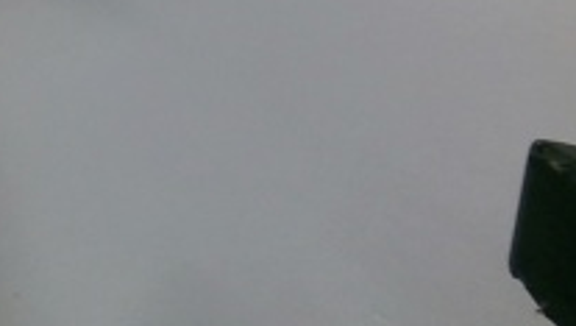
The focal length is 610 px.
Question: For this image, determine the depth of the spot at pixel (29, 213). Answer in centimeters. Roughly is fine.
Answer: 20 cm

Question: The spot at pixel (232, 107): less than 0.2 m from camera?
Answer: No

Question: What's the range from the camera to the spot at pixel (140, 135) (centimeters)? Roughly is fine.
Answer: 23 cm

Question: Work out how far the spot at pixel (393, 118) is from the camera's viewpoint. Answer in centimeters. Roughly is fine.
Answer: 24 cm

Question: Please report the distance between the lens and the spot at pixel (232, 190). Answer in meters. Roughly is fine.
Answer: 0.21 m

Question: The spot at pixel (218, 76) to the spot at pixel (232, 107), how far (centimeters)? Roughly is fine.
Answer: 2 cm

